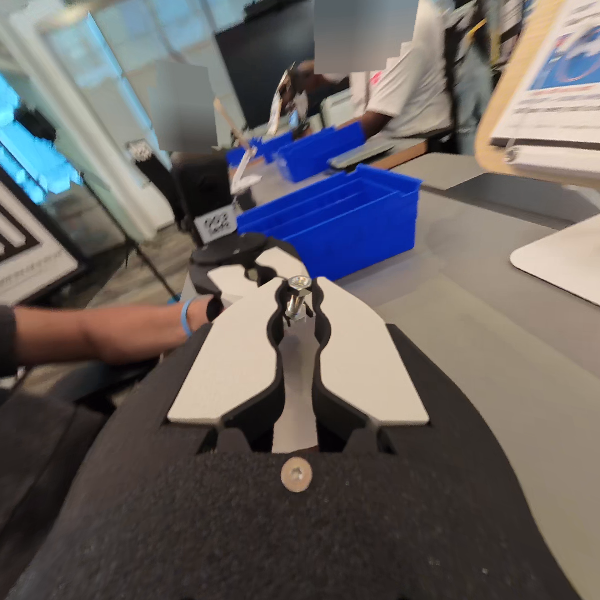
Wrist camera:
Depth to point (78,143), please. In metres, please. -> 3.727 m.
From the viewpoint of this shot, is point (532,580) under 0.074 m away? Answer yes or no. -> Yes.
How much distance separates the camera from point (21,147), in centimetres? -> 351.9 cm.
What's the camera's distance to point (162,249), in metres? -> 3.793 m.
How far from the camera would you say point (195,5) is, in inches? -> 141.0 in.
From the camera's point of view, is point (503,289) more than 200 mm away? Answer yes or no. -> Yes.
